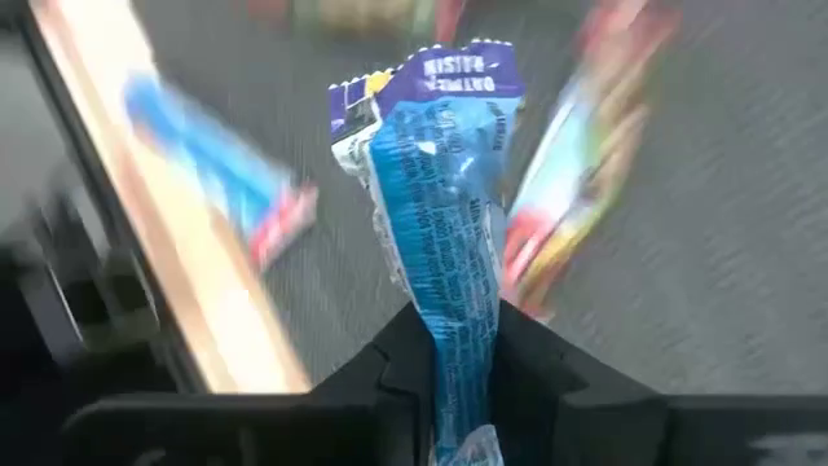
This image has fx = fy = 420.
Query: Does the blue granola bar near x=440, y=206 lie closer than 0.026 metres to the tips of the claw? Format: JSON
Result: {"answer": false}
